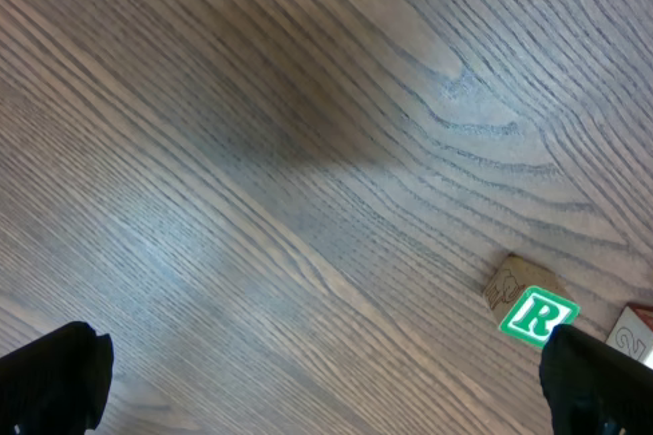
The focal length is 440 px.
- Does the cube at x=530, y=303 lie on the left-hand or right-hand side of the gripper?
- right
- Along the approach direction, how far is the cube at x=530, y=303 past the fingertips?
- 9.8cm
